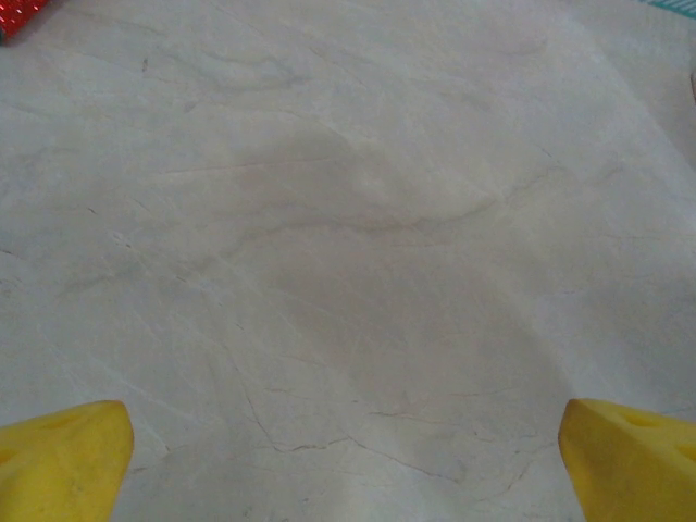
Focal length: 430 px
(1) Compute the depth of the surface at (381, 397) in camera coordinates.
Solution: 21.9 centimetres
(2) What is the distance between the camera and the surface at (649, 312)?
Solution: 28.7 centimetres
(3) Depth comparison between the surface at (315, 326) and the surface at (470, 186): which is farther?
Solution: the surface at (470, 186)
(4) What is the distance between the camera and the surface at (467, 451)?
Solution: 21.8 centimetres
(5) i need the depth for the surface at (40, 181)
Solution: 22.0 centimetres
